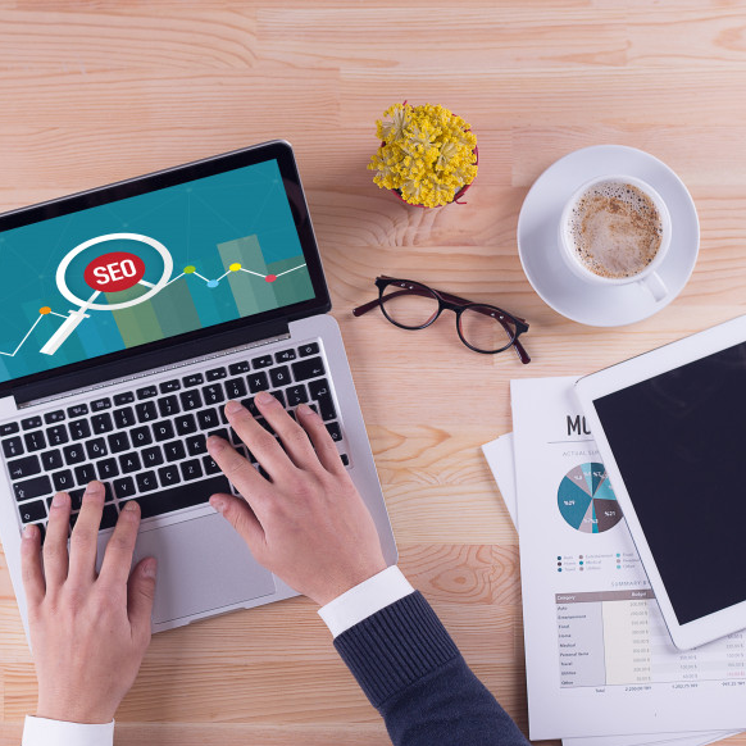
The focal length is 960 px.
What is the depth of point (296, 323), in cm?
79.2
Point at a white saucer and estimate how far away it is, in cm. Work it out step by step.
Location: (551, 255)
Edge pixels: (538, 292), (676, 174)
Span in the image = √((676 − 538)² + (292 − 174)²) = 182 px
True span ≈ 14.9 cm
Distance = focal length × true span / span in the image = 960 × 14.9 / 182 = 78.6 cm
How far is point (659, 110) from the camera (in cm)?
81.7
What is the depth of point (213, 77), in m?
0.821
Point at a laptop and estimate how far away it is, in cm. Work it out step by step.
Location: (140, 354)
Edge pixels: (10, 213), (389, 559)
Span in the image = √((389 − 10)² + (559 − 213)²) = 513 px
True span ≈ 41.7 cm
Distance = focal length × true span / span in the image = 960 × 41.7 / 513 = 78.0 cm
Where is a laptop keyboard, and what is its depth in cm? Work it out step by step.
Location: (157, 433)
Edge pixels: (12, 481), (327, 376)
Span in the image = √((327 − 12)² + (481 − 376)²) = 332 px
True span ≈ 27.2 cm
Distance = focal length × true span / span in the image = 960 × 27.2 / 332 = 78.7 cm
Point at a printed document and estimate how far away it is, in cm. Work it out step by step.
Location: (612, 601)
Edge pixels: (512, 383), (685, 729)
Span in the image = √((685 − 512)² + (729 − 383)²) = 387 px
True span ≈ 32.9 cm
Distance = focal length × true span / span in the image = 960 × 32.9 / 387 = 81.6 cm
